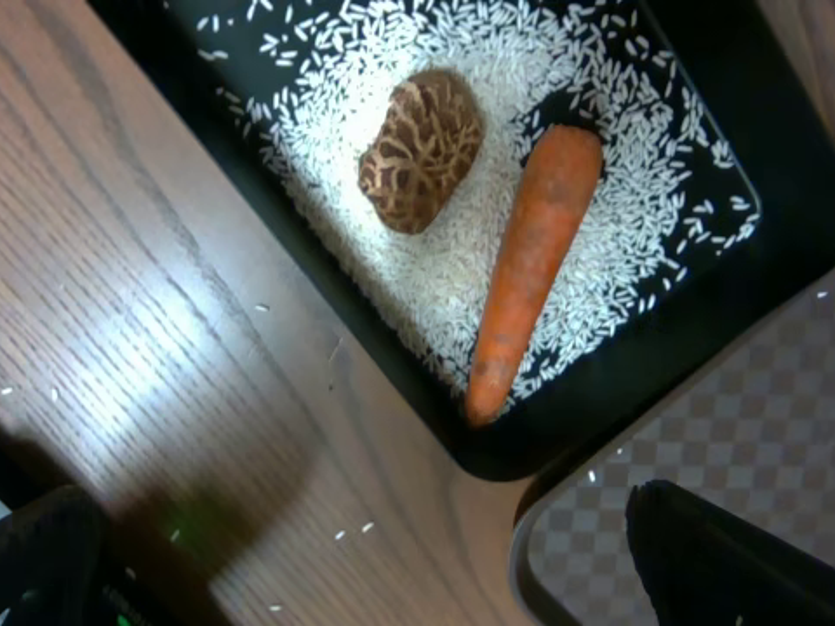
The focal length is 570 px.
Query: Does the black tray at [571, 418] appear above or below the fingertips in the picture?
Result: Above.
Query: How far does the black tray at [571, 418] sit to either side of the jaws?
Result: Right by 9.6 centimetres.
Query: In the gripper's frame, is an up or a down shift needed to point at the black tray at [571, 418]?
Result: Down.
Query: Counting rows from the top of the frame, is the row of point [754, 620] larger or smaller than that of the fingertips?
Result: Larger.
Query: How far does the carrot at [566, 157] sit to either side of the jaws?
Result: Right by 7.9 centimetres.
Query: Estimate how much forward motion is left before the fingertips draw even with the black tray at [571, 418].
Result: 14.2 centimetres.
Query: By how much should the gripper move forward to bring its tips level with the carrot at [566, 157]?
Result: 15.4 centimetres.
